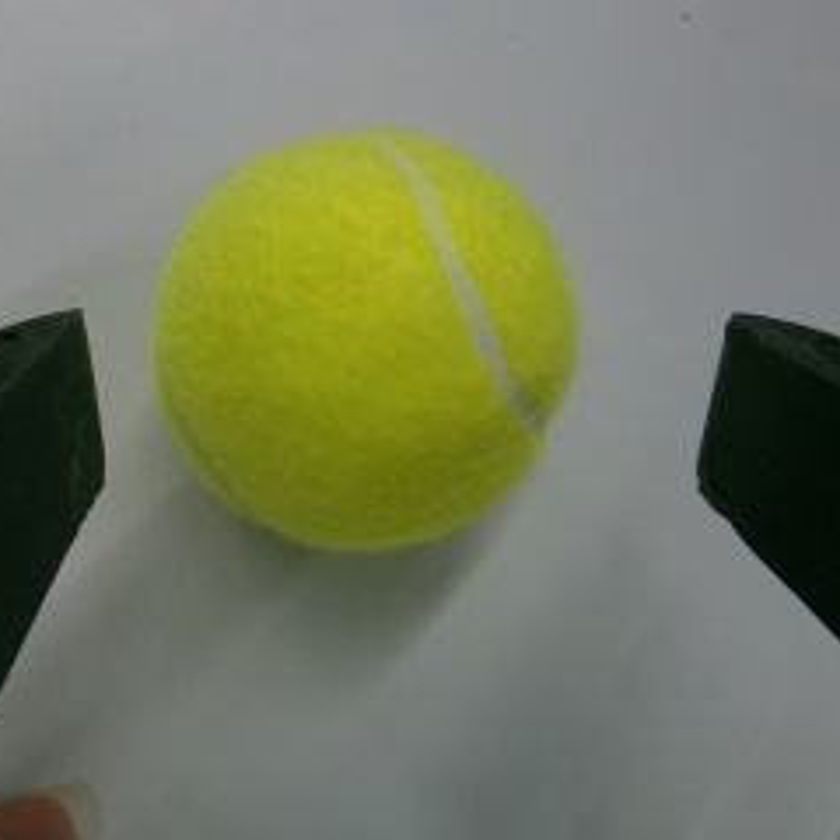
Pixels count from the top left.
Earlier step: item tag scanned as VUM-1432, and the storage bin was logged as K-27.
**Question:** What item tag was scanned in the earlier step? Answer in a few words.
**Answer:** VUM-1432

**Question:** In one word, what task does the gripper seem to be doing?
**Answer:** Grasping

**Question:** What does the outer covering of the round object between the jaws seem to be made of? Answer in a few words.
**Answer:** Fuzzy felt

**Question:** Width across the yellow tennis ball seen at [365, 334], please. Reply in plain English.
**Answer:** I'd put it at 6.0 centimetres.

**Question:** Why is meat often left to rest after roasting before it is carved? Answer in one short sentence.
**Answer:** Resting helps the meat keep its juices when it is cut.

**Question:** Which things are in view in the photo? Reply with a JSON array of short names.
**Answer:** ["yellow tennis ball", "two dark gripper jaws", "white surface", "fingertip"]

